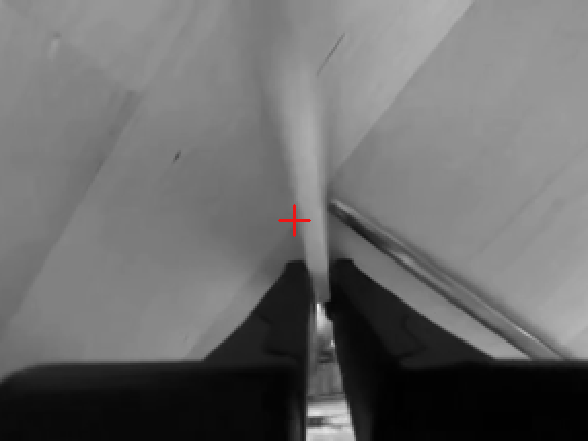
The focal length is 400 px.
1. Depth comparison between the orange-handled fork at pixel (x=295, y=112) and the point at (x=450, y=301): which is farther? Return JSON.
{"value": "point at (x=450, y=301)"}
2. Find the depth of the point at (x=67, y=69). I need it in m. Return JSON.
{"value_m": 0.084}
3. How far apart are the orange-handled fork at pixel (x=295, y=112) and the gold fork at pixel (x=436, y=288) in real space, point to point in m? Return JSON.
{"value_m": 0.061}
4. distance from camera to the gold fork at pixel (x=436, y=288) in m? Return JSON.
{"value_m": 0.111}
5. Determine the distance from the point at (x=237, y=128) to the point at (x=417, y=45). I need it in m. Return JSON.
{"value_m": 0.044}
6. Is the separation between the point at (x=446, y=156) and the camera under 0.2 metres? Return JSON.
{"value": true}
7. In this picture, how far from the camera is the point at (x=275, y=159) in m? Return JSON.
{"value_m": 0.095}
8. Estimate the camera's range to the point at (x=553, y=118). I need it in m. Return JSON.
{"value_m": 0.099}
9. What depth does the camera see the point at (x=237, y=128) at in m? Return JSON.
{"value_m": 0.092}
